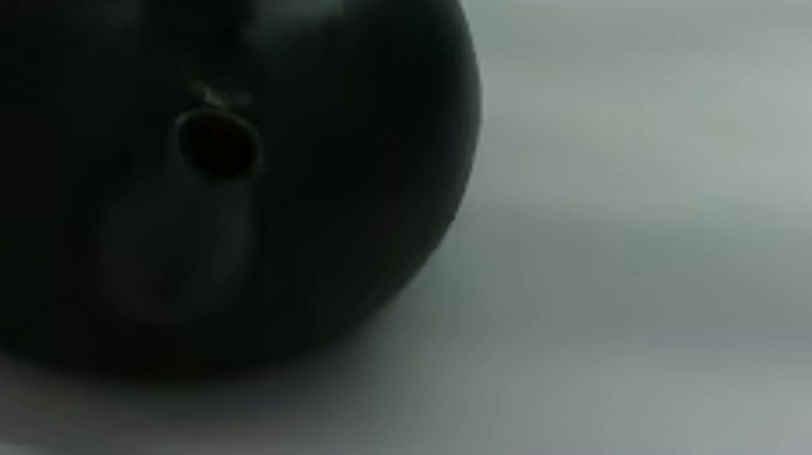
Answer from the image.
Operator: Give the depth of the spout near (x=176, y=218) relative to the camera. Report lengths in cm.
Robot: 37.9
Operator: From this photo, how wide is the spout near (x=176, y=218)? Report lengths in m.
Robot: 0.025
